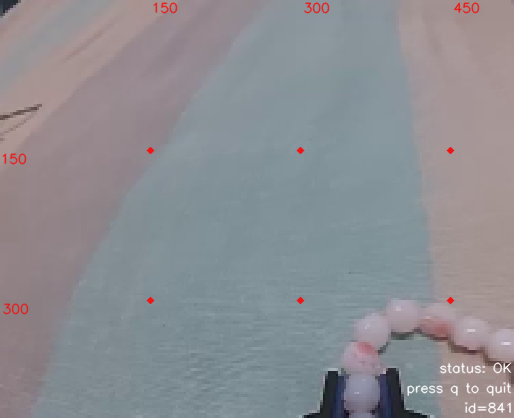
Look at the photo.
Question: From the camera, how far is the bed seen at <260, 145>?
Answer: I'd estimate 22.8 centimeters.

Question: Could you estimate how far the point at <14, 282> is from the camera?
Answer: Looks like 18.9 centimeters.

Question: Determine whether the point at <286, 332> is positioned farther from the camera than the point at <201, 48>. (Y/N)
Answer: N

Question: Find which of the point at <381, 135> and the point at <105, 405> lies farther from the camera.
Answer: The point at <381, 135> sits farther back.

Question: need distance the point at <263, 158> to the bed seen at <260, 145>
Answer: Approximately 1.3 centimeters.

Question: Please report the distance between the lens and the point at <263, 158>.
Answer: It's 21.9 centimeters away.

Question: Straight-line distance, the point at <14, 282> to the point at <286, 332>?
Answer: Around 14.5 centimeters, point to point.

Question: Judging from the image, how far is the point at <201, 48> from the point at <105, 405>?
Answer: Looks like 31.8 centimeters.

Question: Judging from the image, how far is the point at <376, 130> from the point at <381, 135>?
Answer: 0.5 centimeters

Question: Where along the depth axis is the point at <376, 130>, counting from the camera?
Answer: 22.2 centimeters.

